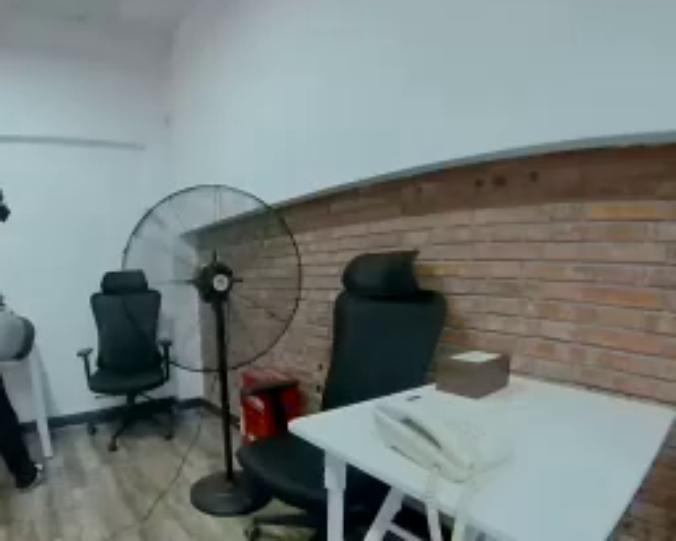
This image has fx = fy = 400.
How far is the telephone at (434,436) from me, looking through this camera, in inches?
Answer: roughly 23.1 in
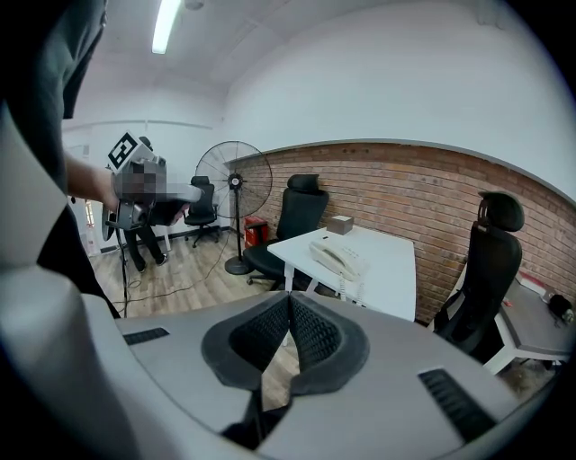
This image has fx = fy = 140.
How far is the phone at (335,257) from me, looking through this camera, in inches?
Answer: roughly 18.1 in
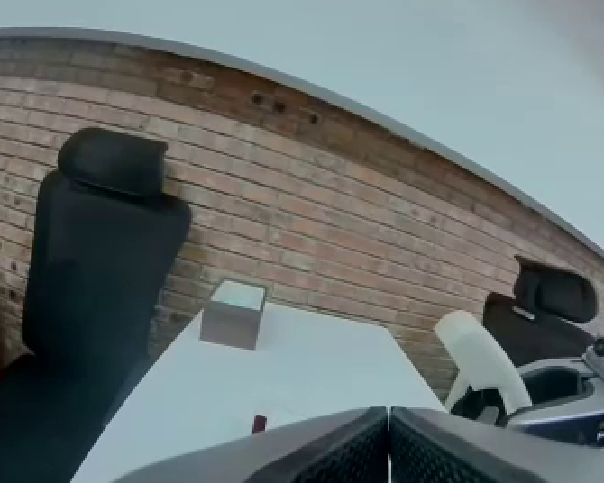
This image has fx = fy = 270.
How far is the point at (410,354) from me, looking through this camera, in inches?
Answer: roughly 39.7 in
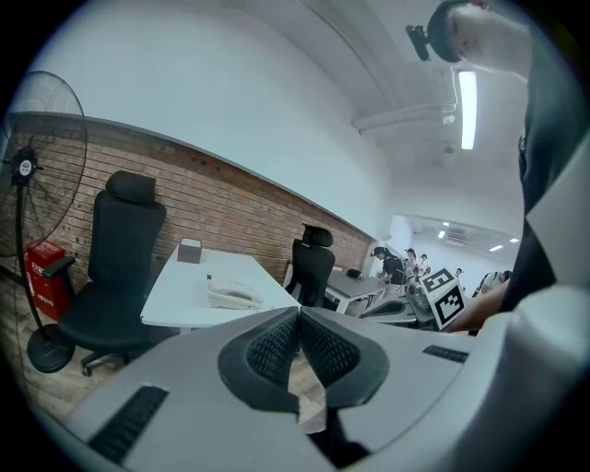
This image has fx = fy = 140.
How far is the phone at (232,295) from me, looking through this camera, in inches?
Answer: roughly 17.0 in
